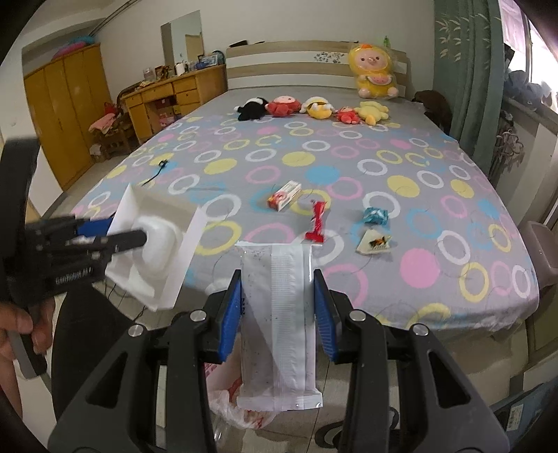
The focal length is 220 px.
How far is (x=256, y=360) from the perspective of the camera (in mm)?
96

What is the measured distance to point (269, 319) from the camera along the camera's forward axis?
10.0 centimetres

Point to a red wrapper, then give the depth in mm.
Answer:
(316,225), 445 mm

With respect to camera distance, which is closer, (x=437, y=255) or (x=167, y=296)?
(x=167, y=296)

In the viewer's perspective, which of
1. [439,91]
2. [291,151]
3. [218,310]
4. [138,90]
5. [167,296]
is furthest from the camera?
[138,90]

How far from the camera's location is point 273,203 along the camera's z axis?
0.51 meters

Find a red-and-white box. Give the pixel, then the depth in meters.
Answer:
(284, 196), 0.519 meters

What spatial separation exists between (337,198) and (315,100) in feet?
2.47

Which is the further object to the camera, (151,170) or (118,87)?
(118,87)

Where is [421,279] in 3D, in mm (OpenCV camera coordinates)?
(280, 110, 346)

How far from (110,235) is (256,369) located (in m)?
0.15

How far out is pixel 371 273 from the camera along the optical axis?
37.1 cm

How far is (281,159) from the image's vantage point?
0.70 meters

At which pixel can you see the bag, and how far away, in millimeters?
(241,404), 86 millimeters

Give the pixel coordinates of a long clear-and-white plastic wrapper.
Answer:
(279,314)

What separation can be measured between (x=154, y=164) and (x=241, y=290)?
35.69 inches

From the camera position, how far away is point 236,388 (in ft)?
1.78

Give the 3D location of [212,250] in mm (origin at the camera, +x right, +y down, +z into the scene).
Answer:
(-141, 56, 438)

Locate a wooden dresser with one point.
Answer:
[167, 98]

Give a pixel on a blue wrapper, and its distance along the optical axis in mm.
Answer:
(375, 216), 452 mm

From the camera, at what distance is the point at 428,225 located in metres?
0.45

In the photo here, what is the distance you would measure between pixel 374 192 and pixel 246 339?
55.2cm

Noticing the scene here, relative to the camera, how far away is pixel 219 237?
0.46 metres
